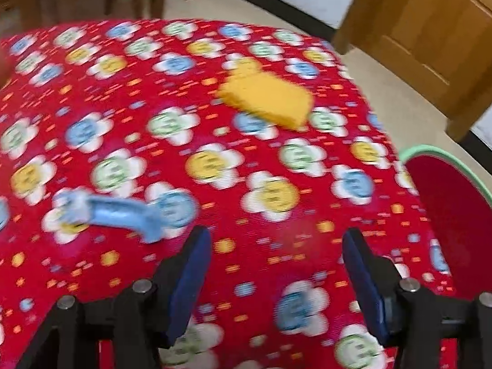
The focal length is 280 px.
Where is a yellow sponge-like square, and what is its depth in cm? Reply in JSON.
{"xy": [266, 96], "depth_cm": 24.2}
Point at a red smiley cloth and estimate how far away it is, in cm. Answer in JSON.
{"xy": [108, 108], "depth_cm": 20.0}
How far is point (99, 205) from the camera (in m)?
0.142
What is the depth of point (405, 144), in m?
1.246
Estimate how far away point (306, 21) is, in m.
1.573
